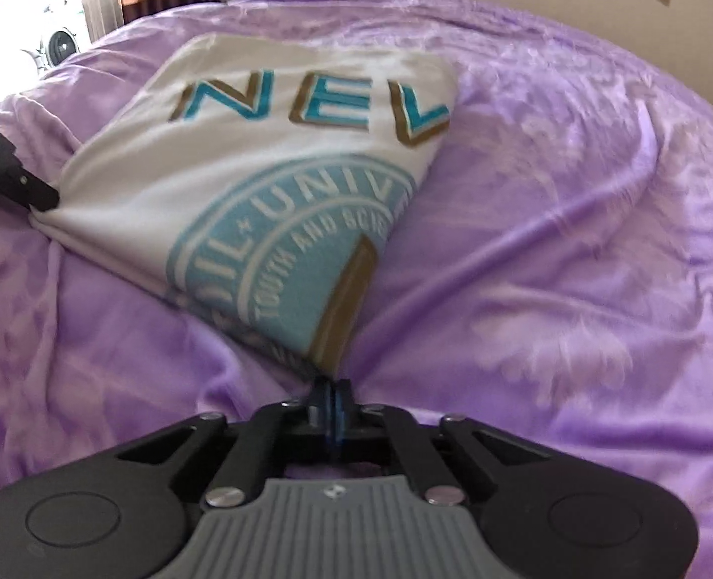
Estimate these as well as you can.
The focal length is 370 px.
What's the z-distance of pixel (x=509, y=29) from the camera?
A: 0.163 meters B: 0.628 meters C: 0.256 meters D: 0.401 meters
B

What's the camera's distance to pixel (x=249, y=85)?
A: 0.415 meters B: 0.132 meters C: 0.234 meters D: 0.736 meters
C

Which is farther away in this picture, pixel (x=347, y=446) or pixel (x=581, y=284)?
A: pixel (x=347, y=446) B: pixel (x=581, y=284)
B

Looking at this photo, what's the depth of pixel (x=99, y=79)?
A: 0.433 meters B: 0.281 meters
B

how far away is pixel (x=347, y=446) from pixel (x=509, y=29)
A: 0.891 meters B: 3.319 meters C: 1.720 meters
A

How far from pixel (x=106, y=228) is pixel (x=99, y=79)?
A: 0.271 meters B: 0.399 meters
A

